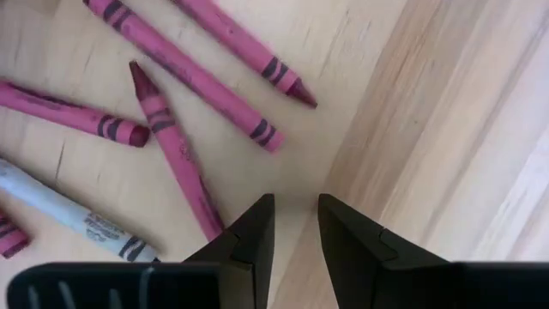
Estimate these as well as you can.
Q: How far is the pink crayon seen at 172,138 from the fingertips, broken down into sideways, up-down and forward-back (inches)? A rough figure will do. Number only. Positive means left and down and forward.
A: 2, -1, 0
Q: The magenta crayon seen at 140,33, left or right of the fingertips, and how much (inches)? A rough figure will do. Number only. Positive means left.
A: 2
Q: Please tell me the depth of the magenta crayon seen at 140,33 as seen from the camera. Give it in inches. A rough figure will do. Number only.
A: 4
